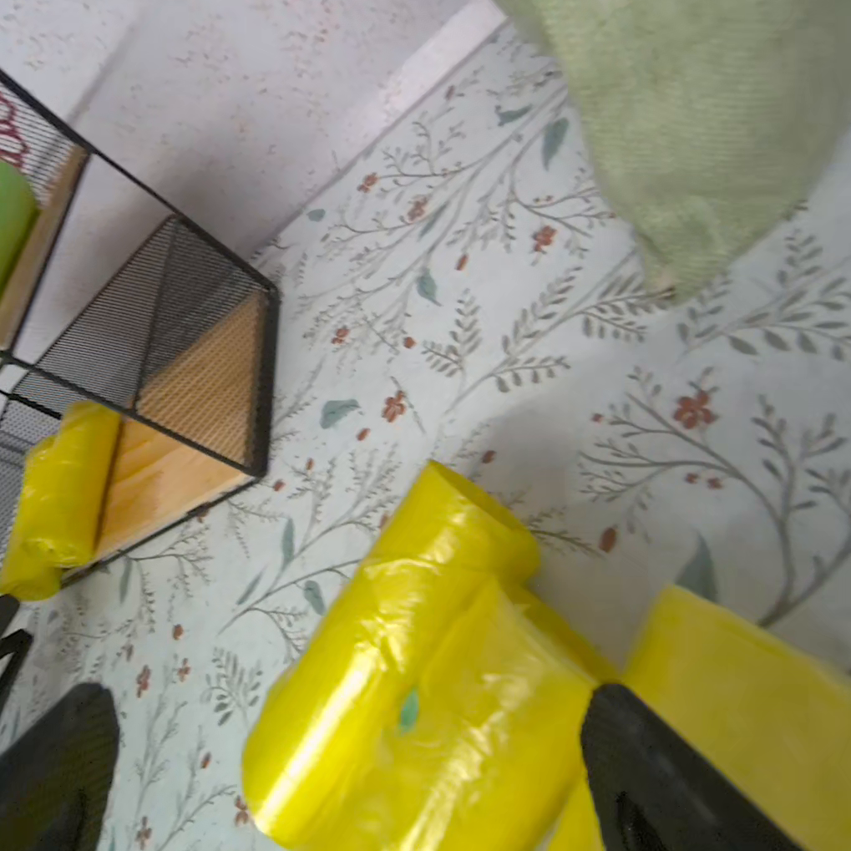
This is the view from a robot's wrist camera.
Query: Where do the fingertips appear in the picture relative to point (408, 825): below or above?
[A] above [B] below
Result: A
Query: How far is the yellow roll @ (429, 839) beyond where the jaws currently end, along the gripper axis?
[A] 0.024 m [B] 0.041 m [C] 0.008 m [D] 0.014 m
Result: A
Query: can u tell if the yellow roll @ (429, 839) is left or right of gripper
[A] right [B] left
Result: A
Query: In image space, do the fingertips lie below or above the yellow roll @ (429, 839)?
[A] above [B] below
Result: A
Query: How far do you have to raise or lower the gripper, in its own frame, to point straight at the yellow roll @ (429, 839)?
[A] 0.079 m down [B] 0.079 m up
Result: A
